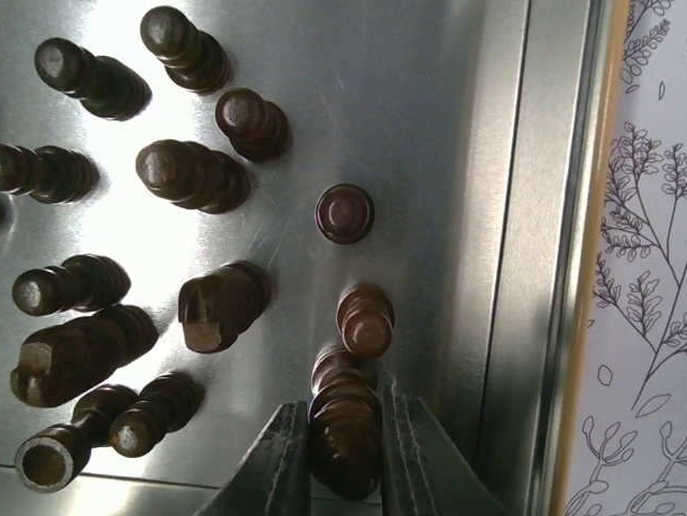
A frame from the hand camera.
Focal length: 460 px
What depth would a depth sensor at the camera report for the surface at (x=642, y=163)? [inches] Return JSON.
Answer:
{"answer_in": 5.1}
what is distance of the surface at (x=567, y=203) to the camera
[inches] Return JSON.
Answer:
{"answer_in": 5.0}
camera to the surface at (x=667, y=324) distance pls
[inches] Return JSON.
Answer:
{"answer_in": 5.2}
